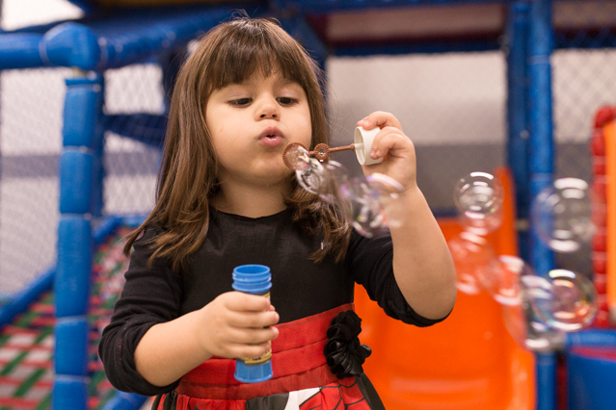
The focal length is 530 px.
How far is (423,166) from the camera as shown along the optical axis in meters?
3.90

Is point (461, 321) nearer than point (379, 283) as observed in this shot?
No

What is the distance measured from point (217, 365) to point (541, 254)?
199 centimetres

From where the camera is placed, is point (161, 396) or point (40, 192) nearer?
point (161, 396)

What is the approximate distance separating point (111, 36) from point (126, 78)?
1.76 metres

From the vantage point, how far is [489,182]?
3.68ft

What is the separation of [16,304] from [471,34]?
339 centimetres

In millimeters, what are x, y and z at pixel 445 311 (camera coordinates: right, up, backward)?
(219, -169, -853)

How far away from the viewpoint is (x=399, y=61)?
402 cm

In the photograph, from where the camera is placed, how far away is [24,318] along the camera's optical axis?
2852mm

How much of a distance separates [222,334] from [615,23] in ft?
13.1

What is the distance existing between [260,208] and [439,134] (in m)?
3.24

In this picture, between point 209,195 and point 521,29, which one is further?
point 521,29

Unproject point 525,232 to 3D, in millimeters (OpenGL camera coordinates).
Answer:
(1207, -152, -2972)

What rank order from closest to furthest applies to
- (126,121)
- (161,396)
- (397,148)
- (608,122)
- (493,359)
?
(397,148) < (161,396) < (608,122) < (493,359) < (126,121)

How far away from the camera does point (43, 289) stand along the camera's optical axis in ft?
10.00

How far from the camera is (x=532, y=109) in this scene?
244cm

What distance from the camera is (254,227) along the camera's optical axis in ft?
2.93

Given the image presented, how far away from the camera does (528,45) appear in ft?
9.26

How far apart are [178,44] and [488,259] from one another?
1711mm

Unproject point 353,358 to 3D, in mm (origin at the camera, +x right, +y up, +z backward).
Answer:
(76, -257, -896)

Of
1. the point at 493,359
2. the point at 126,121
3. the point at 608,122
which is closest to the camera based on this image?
the point at 608,122

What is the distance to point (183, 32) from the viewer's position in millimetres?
2531
